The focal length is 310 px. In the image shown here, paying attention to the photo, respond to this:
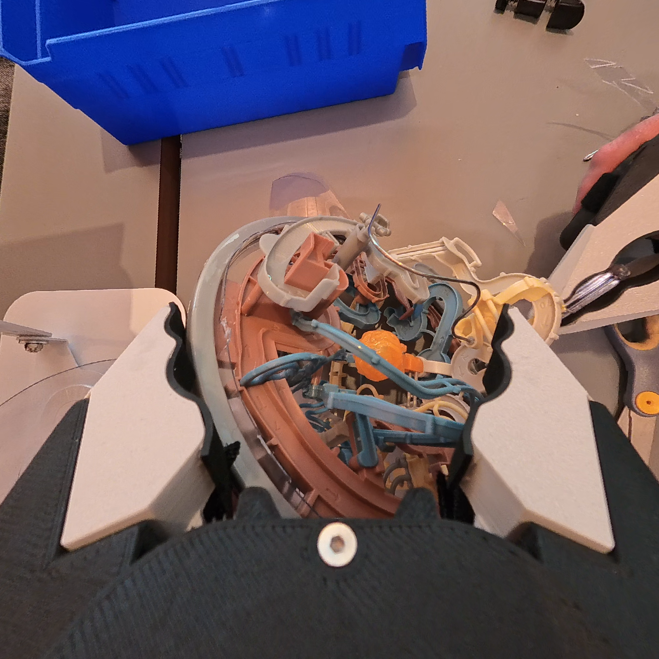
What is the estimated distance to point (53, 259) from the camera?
301mm

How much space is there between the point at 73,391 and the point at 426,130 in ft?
1.28

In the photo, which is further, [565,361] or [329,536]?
[565,361]

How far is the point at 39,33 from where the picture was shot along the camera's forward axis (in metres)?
0.24

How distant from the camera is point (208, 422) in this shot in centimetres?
7.5

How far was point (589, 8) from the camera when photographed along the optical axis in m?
0.29

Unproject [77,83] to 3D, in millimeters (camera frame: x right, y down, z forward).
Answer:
(-184, -180, 236)

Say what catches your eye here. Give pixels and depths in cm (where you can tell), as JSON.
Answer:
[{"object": "blue bin", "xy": [209, 43], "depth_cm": 21.9}, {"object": "screwdriver", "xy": [597, 287], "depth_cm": 17.6}, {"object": "clear maze ball", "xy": [330, 358]}]

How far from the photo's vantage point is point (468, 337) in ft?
0.49

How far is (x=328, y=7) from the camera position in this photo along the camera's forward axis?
20.7 centimetres

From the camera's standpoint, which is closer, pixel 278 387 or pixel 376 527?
pixel 376 527

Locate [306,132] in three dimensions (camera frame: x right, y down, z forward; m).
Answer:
(-0.021, -0.186, 0.296)

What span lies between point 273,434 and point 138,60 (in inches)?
11.01

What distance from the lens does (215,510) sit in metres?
0.09

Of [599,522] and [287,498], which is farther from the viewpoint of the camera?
[287,498]

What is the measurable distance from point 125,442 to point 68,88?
30.3cm

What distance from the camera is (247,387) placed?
0.11 m

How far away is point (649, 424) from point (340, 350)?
0.26 meters
